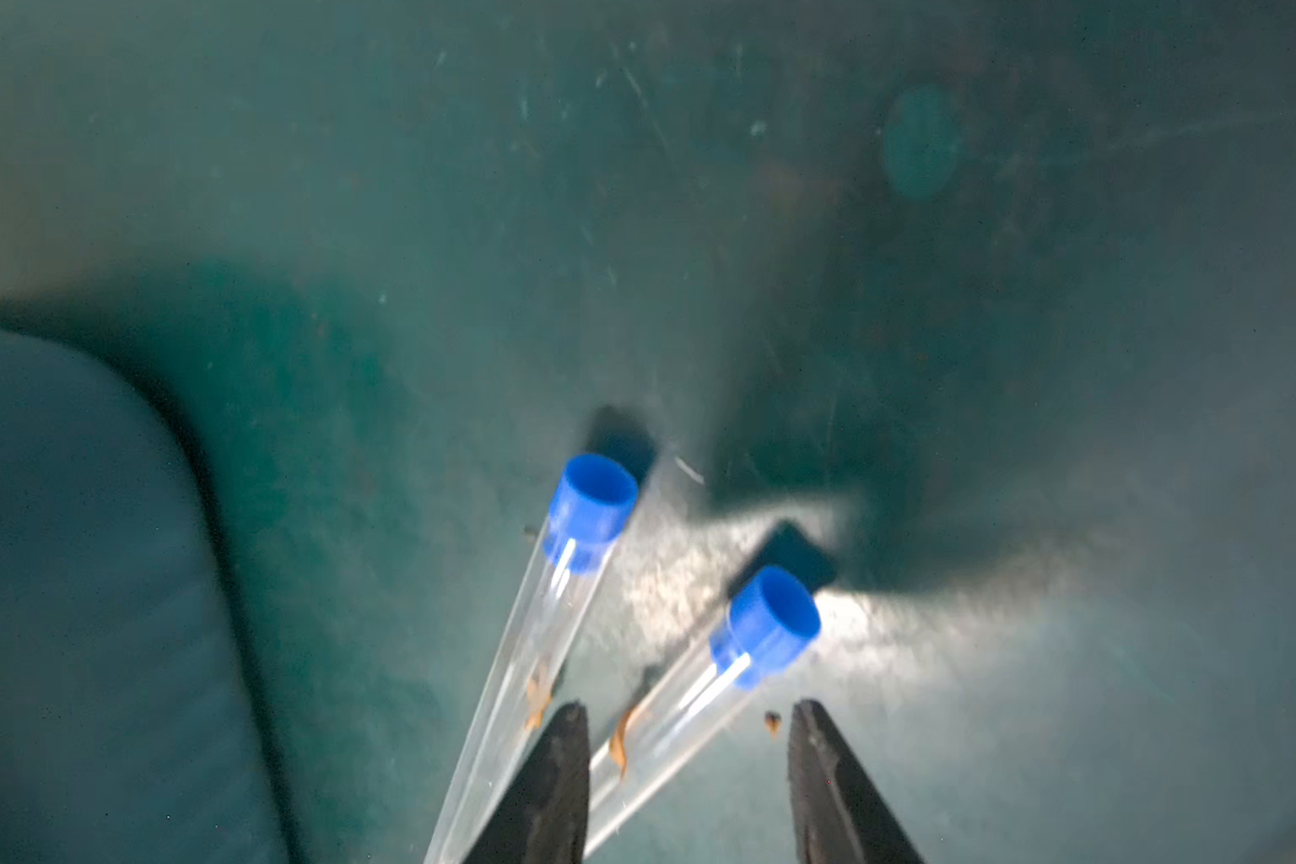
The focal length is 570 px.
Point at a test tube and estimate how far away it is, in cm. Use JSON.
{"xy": [765, 629], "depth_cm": 10.4}
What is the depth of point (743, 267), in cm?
10.3
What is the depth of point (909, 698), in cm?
11.6
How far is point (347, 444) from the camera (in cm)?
14.5
